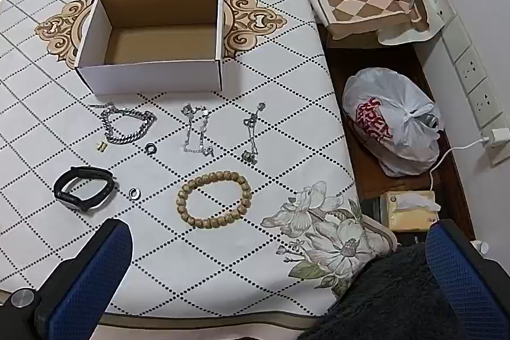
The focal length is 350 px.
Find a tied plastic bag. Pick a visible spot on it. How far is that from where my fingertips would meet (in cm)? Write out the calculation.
Where the fingertips would meet: pixel (281, 218), depth ≈ 12.9 cm
Tied plastic bag: pixel (394, 118), depth ≈ 76.7 cm
Ahead = object depth - fingertip depth = 76.7 - 12.9 = 63.8 cm
Right of the fingertips ≈ 26.0 cm
Down from the fingertips ≈ -4.4 cm
Distance = √(ahead² + right² + down²) = √(63.8² + 26.0² + (-4.4)²) = 69.0 cm
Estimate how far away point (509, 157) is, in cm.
63.6
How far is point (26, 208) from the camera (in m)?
0.36
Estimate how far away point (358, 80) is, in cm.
91.0
